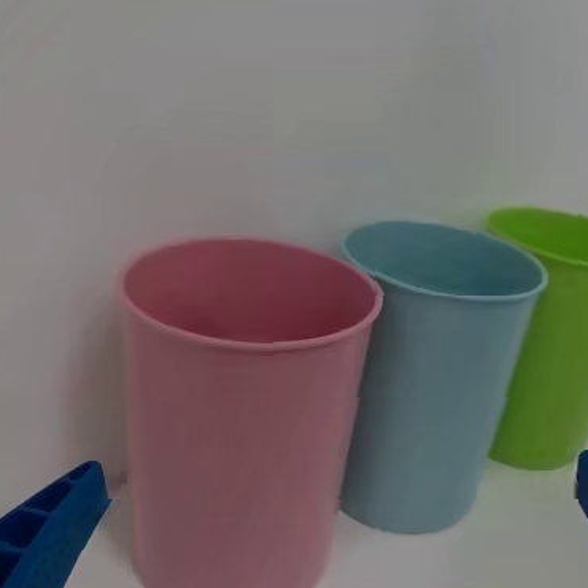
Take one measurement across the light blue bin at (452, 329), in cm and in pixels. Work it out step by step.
Actual span ≈ 26.3 cm
Edge pixels: (443, 528), (445, 226)
Apparent span = √((445 − 443)² + (528 − 226)²) = 302 px
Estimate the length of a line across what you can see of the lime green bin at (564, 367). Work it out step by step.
Actual span ≈ 25.3 cm
Edge pixels: (572, 215), (572, 460)
Apparent span = 460 − 215 = 245 px
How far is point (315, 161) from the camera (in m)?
0.503
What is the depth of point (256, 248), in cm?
46.8
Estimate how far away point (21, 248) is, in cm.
40.6
